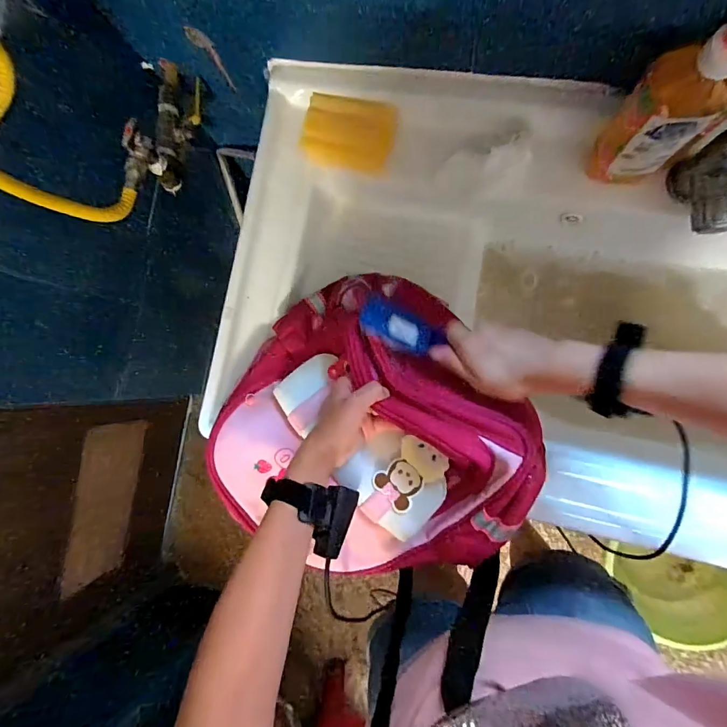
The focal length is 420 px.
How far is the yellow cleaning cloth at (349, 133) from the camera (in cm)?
55.5
